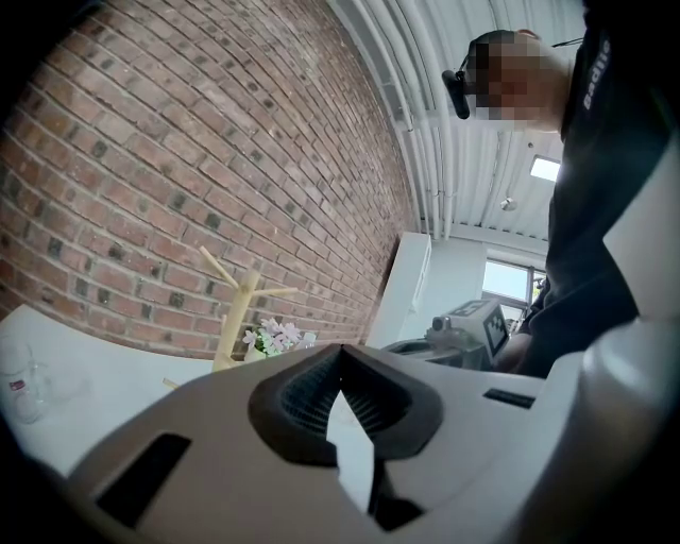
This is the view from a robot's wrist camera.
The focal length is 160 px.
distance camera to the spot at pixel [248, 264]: 0.47m
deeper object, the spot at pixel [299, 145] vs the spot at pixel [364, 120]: the spot at pixel [364, 120]
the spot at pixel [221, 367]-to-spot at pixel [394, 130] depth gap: 0.93m
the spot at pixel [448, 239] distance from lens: 2.38m
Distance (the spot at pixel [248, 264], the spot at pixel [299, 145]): 0.47m
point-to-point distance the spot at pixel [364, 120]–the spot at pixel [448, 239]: 2.37m
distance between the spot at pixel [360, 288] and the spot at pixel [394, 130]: 1.39m
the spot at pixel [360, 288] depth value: 1.14m
